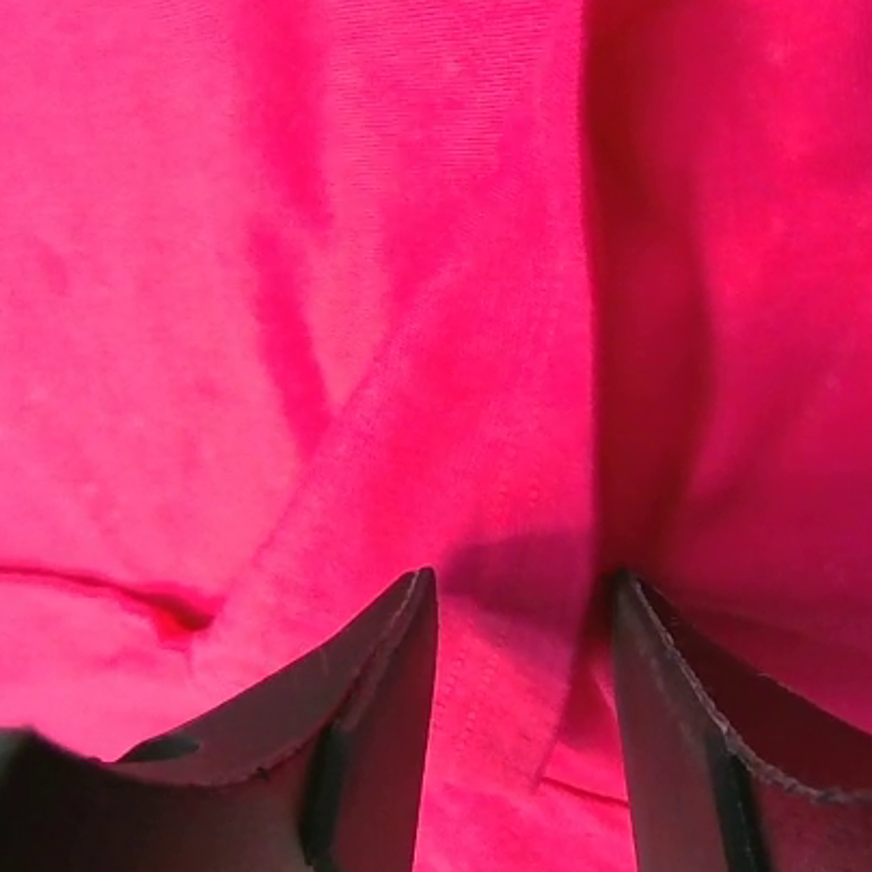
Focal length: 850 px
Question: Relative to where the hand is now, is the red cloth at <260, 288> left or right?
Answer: left

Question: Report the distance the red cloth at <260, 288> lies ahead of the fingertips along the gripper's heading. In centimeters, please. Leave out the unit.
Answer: 5.2

